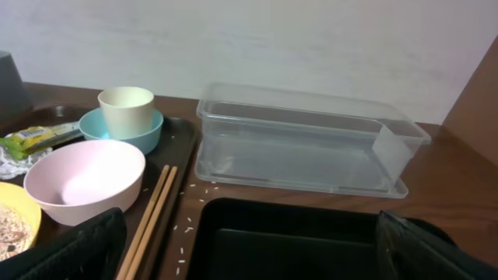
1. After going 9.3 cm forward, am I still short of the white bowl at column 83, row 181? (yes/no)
yes
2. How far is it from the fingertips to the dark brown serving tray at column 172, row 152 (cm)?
33.3 cm
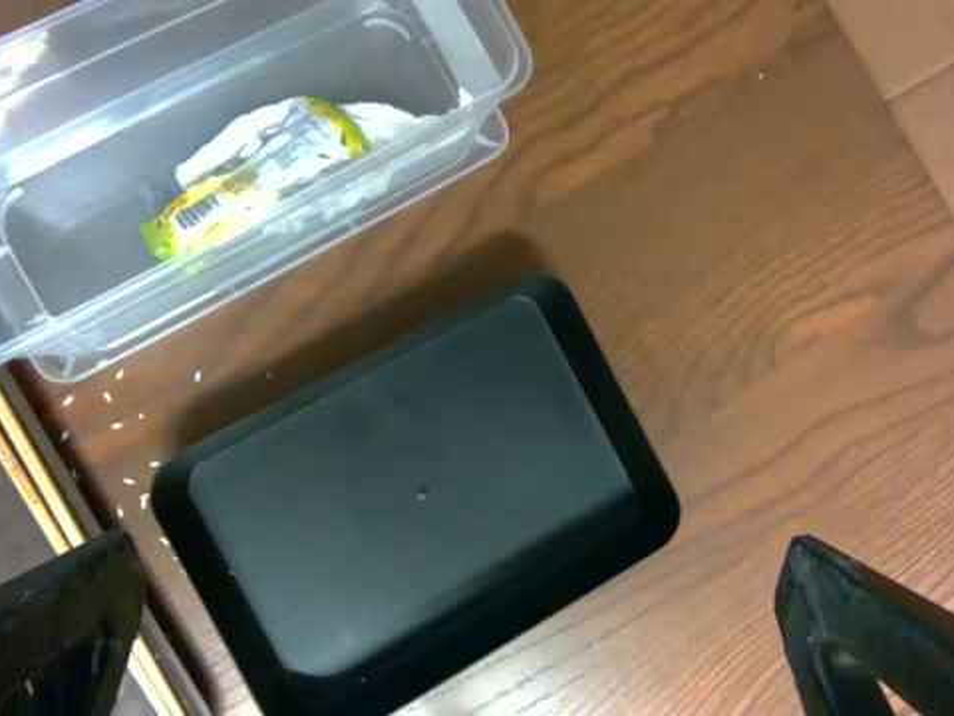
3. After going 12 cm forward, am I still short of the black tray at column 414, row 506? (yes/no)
yes
